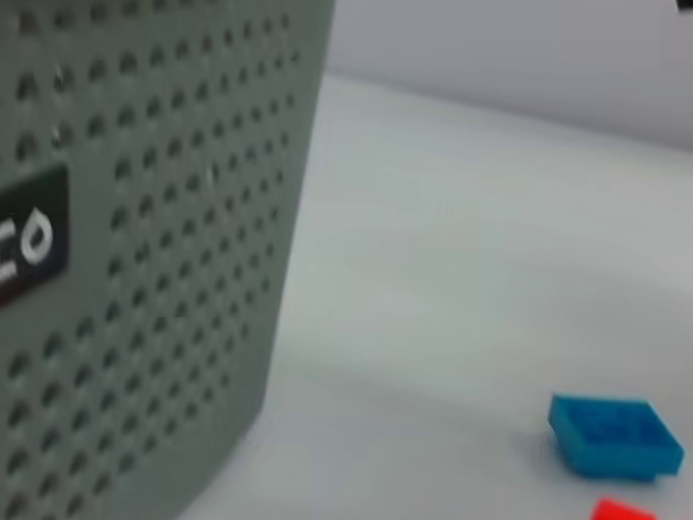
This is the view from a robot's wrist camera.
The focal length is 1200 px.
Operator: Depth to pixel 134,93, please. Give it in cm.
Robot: 23 centimeters.
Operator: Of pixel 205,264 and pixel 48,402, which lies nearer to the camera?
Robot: Pixel 48,402.
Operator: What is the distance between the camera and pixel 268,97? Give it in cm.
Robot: 29 centimeters.
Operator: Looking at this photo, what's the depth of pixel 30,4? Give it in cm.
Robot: 19 centimeters.
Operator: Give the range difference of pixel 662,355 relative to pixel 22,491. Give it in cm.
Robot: 25 centimeters.
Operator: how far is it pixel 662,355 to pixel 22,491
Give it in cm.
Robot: 31 centimeters.
